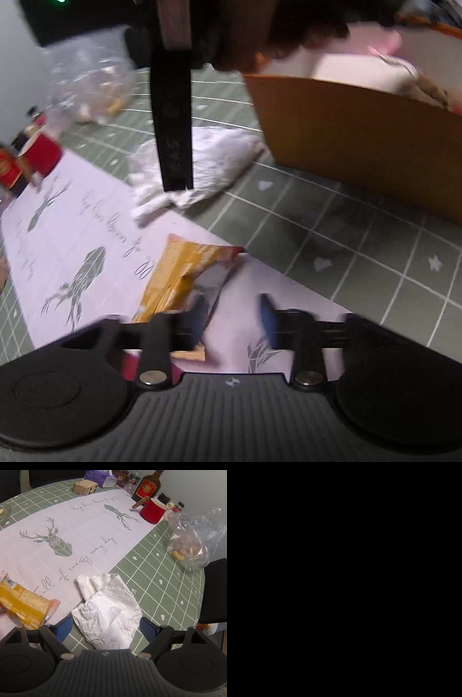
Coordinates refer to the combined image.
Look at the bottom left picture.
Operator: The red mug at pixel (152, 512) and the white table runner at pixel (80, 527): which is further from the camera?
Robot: red mug
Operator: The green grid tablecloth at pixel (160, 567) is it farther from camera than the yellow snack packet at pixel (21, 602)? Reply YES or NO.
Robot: YES
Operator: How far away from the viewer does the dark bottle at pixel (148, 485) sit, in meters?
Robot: 0.483
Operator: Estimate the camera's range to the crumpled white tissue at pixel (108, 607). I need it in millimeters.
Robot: 214
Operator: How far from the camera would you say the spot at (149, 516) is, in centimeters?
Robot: 48.1
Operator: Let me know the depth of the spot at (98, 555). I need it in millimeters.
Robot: 313
